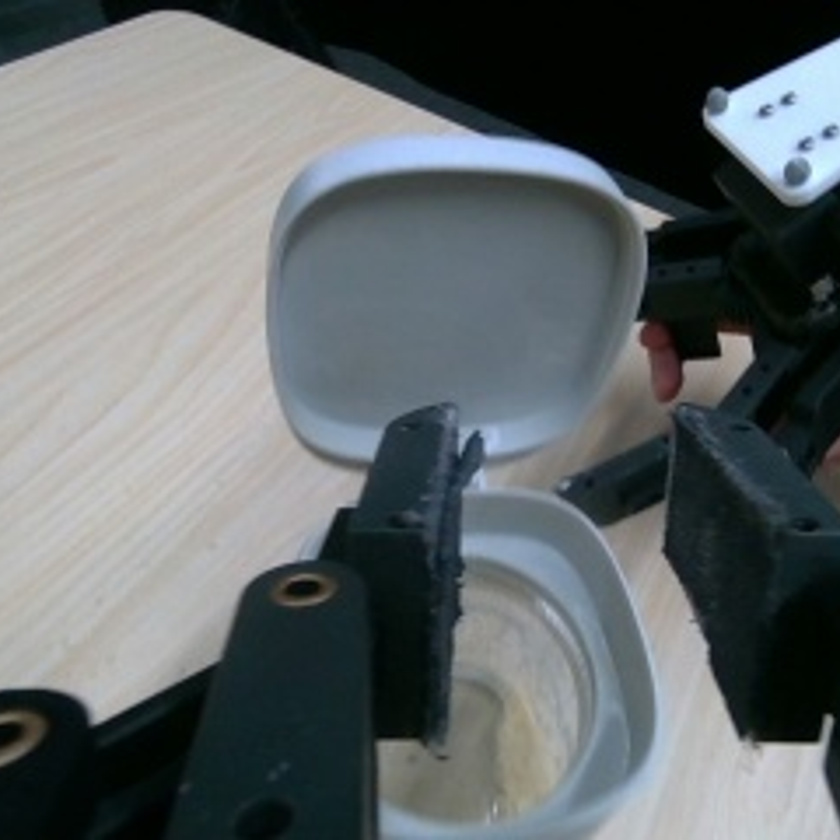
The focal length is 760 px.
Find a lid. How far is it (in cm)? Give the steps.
Location: (456, 250)
Edge pixels: (267, 299), (638, 299)
Size in the image = 638 - 267 = 371 px
Actual size ~ 7.4 cm
Distance from the camera = focal length * actual size / size in the image = 760 * 7.4 / 371 = 15.2 cm
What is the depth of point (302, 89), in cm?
48.5
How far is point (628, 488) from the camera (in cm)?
23.3
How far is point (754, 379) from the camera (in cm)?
22.3
